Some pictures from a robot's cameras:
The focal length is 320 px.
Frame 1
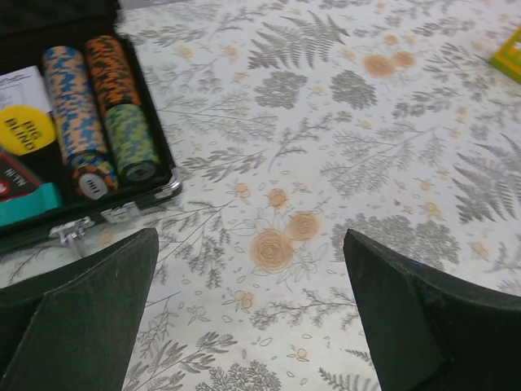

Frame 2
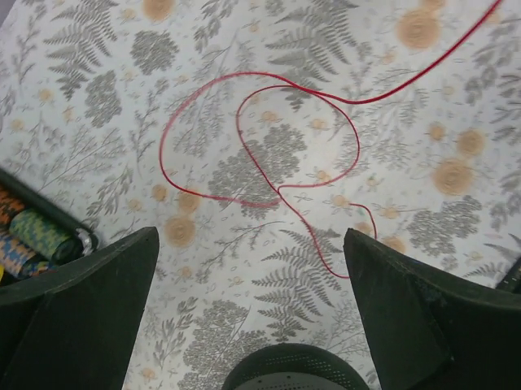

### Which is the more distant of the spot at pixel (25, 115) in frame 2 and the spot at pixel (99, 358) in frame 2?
The spot at pixel (25, 115) in frame 2

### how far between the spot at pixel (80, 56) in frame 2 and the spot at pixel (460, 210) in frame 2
19.9 inches

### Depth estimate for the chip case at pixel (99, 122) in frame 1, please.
12.1 inches

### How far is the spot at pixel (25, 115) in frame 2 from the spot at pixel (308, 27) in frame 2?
15.4 inches

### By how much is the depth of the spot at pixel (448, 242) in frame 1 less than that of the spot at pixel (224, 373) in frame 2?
3.0 inches

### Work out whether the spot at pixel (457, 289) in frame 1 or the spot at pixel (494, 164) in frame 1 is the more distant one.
The spot at pixel (494, 164) in frame 1

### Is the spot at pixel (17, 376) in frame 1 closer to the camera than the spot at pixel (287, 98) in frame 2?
Yep

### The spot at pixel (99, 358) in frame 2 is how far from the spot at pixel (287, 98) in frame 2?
13.5 inches

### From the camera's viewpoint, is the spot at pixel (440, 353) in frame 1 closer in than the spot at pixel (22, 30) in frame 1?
Yep

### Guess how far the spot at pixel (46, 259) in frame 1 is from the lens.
11.3 inches

